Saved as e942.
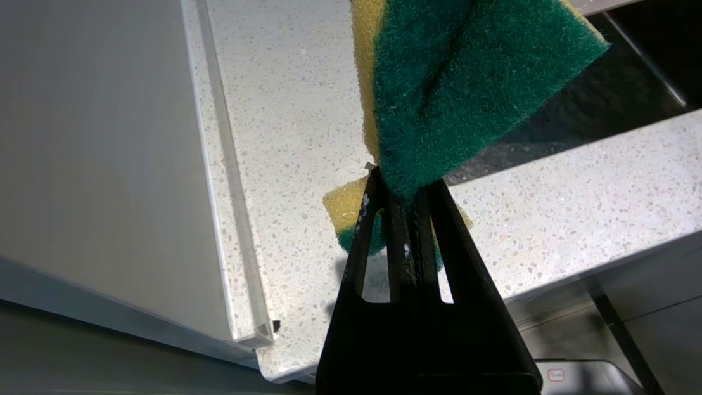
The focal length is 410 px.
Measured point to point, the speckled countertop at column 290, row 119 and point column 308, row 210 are 4.0 inches apart.
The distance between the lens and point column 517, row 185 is 13.6 inches.
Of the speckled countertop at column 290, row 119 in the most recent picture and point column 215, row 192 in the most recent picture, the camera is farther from the speckled countertop at column 290, row 119 in the most recent picture.
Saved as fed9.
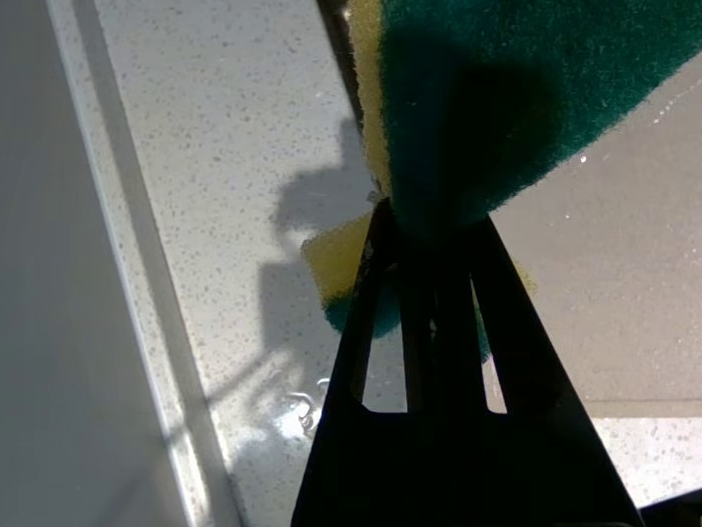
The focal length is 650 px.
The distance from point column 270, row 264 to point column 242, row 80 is 5.5 inches.
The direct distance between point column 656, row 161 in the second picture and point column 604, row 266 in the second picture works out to 3.2 inches.
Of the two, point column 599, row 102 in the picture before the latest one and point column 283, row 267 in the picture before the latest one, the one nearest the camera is point column 283, row 267 in the picture before the latest one.
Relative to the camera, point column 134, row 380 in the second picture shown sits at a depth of 15.8 inches.
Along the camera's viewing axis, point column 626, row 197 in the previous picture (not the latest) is 13.1 inches out.
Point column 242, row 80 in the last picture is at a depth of 18.9 inches.
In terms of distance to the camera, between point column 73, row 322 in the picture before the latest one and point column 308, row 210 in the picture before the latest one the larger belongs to point column 308, row 210 in the picture before the latest one.
